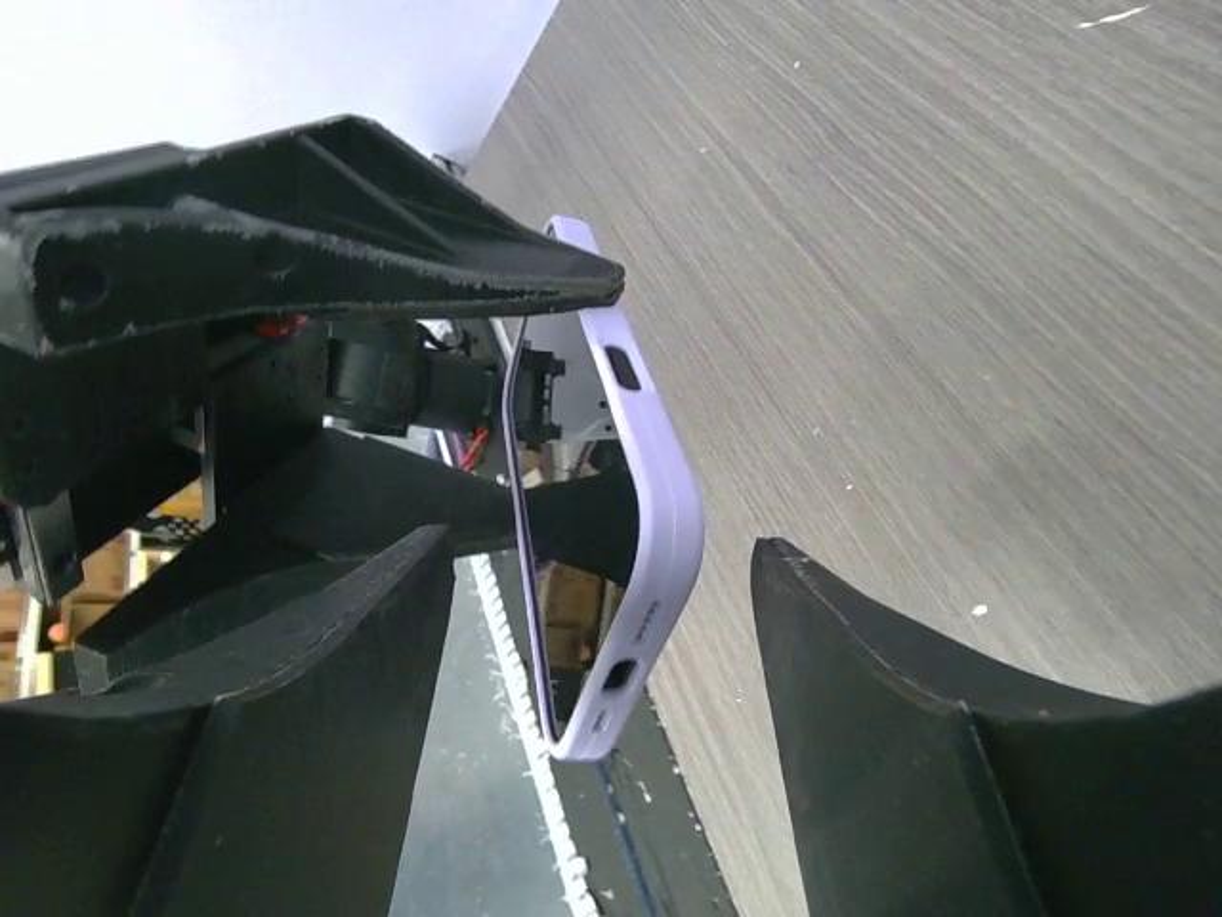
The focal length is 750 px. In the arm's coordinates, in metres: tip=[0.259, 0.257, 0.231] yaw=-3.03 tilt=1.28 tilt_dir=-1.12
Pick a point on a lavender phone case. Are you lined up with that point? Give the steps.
Lavender phone case: at (669, 549)
Where the gripper would land if lowered vertically: (1017, 601)
Gap right in the image ≈ 0.026 m, ignoring height (the point only appears left of the landing spot because of the viewpoint)
Gap up in the image ≈ -0.004 m
Image right, in the arm's axes = (cos(yaw), sin(yaw)) = (cos(-3.03), sin(-3.03)) = (-0.994, -0.111)
Image up, in the arm's axes = (-sin(yaw), cos(yaw)) = (0.111, -0.994)
Move = gap right × image right + gap up × image up = 0.026 × (-0.994, -0.111) + (-0.004) × (0.111, -0.994) = (-0.026, 0.001) m
Target = tip + move = (0.259, 0.257) + (-0.026, 0.001) = (0.233, 0.258) m
Length of the move = √((-0.026)² + 0.001²) = 0.026 m
Lined up (within 0.02 m)? 0.026 ≥ 0.02, so no
